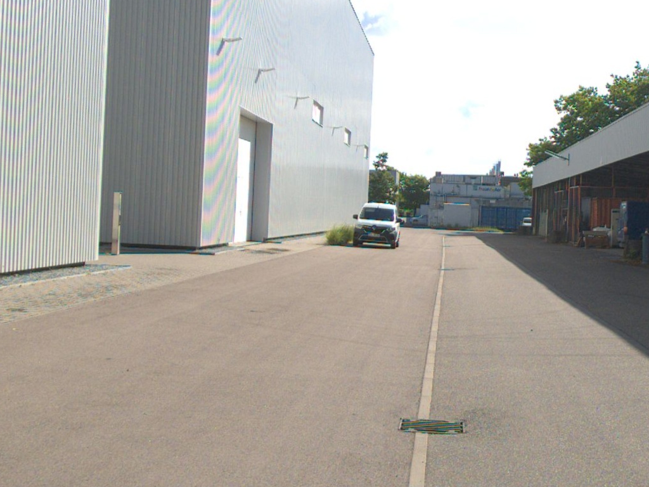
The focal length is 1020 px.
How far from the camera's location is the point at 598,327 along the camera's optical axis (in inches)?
538

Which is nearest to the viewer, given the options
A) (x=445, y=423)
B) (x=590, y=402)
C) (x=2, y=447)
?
(x=2, y=447)

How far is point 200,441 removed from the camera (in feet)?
22.0

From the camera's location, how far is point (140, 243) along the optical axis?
29687 millimetres

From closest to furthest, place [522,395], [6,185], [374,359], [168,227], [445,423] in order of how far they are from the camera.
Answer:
1. [445,423]
2. [522,395]
3. [374,359]
4. [6,185]
5. [168,227]

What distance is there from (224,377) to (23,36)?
32.1 feet

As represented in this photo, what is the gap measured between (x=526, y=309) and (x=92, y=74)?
30.9 feet

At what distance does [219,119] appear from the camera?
3099 centimetres

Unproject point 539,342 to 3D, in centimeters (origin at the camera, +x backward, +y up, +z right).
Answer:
(-1209, -114, 257)

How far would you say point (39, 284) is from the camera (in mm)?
15996

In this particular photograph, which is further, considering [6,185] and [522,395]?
[6,185]

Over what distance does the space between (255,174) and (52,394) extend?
107ft

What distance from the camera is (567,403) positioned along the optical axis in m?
8.21

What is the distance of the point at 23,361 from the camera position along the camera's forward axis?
9206mm

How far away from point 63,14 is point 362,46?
198 feet

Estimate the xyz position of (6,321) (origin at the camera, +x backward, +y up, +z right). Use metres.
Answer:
(-11.58, -0.80, -3.40)

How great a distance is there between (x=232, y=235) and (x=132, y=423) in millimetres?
26668

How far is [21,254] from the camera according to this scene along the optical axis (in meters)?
17.3

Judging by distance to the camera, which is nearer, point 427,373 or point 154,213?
point 427,373

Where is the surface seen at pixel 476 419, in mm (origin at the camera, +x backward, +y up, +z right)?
(-7804, -1286, 1165)

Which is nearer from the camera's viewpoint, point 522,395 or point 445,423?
point 445,423

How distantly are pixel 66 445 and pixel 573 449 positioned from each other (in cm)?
315

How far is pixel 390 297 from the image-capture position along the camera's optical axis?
18336 mm
